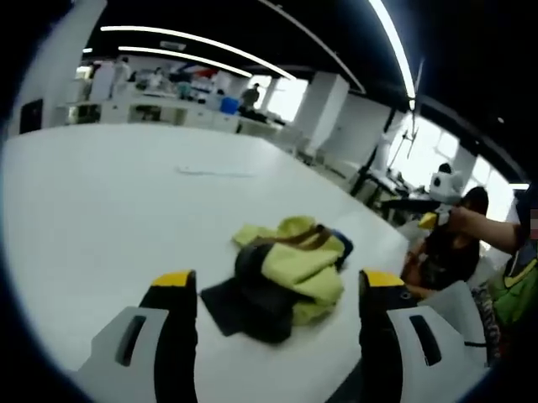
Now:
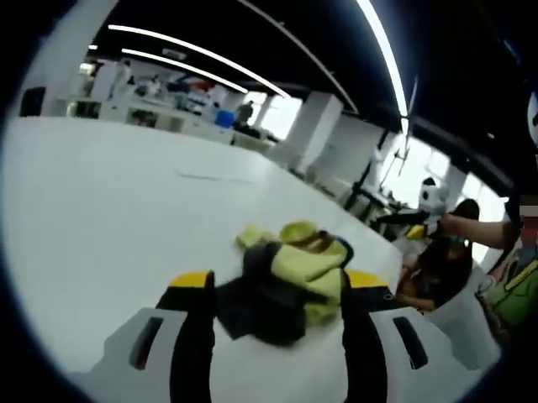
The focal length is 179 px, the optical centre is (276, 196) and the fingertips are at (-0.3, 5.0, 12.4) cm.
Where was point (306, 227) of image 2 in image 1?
[304, 222]
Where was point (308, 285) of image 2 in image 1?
[296, 287]
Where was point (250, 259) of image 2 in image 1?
[241, 261]
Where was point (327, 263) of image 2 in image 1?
[320, 261]
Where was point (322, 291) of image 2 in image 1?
[309, 293]
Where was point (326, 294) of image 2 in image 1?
[313, 295]
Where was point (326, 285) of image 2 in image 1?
[315, 286]
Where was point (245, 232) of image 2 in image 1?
[240, 232]
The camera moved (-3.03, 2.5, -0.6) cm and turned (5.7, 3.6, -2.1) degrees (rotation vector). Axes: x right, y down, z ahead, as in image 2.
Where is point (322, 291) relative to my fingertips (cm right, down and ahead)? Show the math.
In image 1: (309, 293)
Lens distortion: significant, but it mostly cancels in the depth
With the camera's turn undone = (309, 293) rotated by (-5.7, -3.6, 2.1) degrees = (295, 317)
Shift in x = 295 - 322 = -27 px
Pixels from centre = 295 - 276 = 19 px
Depth = (focal length * move right - pixels from centre * move ahead) / shift = (179 * (-3.03) - 19 * (-0.6)) / (-27) = (-542.37 - (-11.4)) / (-27) = -530.97 / (-27) = 19.7 cm
Right of the camera: about 5.8 cm
Down from the camera: about 12.0 cm
Offset = (right, down, depth) - fingertips = (5.8, 12.0, 19.7) - (-0.3, 5.0, 12.4) = (6.1, 7.0, 7.3) cm
Would closing now pinch that exact spot? no
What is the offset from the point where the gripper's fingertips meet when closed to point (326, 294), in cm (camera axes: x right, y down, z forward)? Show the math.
In image 1: (313, 295)
Lens distortion: significant, but it mostly cancels in the depth
With the camera's turn undone = (313, 295) rotated by (-5.7, -3.6, 2.1) degrees = (299, 320)
Shift in x = 299 - 326 = -27 px
Pixels from centre = 299 - 276 = 23 px
Depth = (focal length * move right - pixels from centre * move ahead) / shift = (179 * (-3.03) - 23 * (-0.6)) / (-27) = (-542.37 - (-13.8)) / (-27) = -528.57 / (-27) = 19.6 cm
Right of the camera: about 6.4 cm
Down from the camera: about 12.4 cm
Offset = (right, down, depth) - fingertips = (6.4, 12.4, 19.6) - (-0.3, 5.0, 12.4) = (6.7, 7.4, 7.2) cm
Would closing now pinch that exact spot? no
